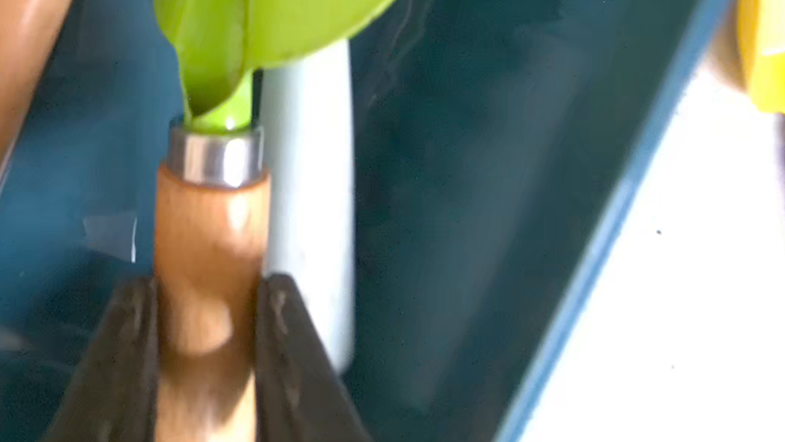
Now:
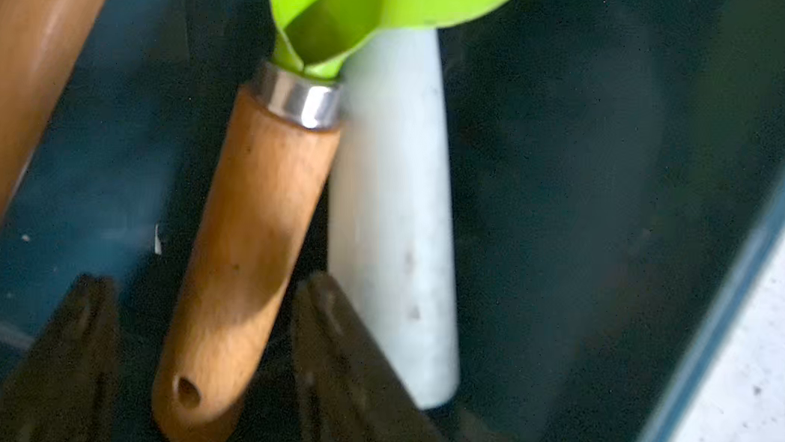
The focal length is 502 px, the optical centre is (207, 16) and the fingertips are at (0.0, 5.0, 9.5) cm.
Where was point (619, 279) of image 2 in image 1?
[499, 270]
